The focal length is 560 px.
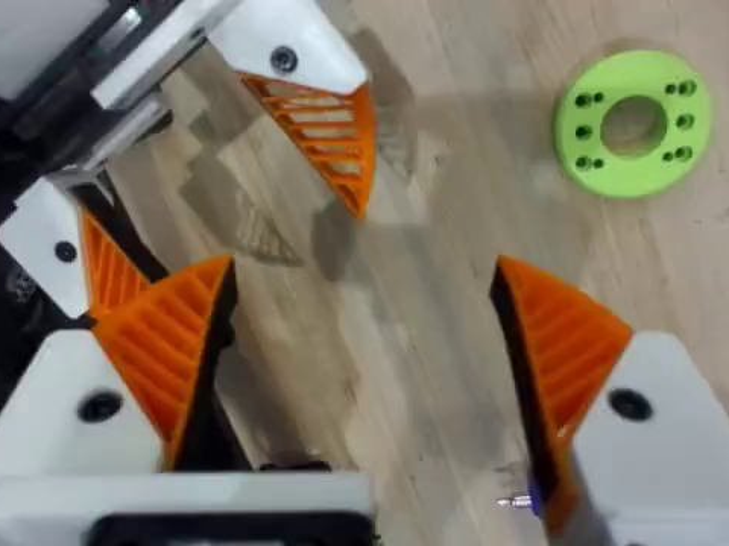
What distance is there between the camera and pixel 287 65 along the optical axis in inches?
8.61

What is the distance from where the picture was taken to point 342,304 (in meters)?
0.425

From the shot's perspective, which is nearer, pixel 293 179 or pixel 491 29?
pixel 491 29

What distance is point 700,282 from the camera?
381 mm

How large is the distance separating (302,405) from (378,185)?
0.190 m

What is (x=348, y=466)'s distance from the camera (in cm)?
46.1

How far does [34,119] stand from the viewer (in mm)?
216

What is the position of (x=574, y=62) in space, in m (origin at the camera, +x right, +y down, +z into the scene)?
(0.134, -0.135, 0.356)

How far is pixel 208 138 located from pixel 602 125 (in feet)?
0.895

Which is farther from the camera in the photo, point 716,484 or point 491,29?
point 491,29

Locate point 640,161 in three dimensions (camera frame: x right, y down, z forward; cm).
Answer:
(17.2, -7.0, 35.0)

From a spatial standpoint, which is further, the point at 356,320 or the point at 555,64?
the point at 356,320

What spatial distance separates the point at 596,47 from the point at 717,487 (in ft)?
1.052

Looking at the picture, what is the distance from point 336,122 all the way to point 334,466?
32.2 centimetres

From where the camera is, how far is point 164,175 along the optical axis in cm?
42.0

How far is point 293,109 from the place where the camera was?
0.232 m

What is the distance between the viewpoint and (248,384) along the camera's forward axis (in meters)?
0.456
